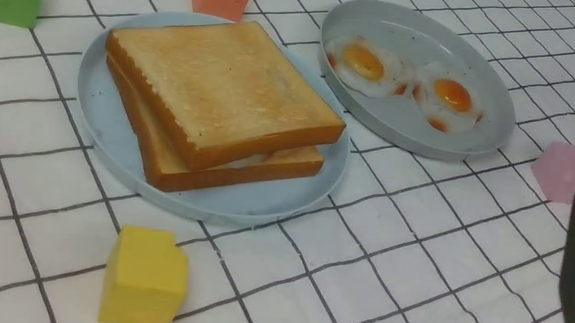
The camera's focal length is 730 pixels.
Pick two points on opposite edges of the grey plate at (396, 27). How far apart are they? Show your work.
Real size ~ 18.4 cm
Edge pixels: (323, 22), (505, 142)
Apparent size = sqrt((505 - 323)**2 + (142 - 22)**2) = 218 px
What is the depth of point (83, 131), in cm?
44.7
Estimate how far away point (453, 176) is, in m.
0.57
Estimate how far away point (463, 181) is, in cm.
57.0
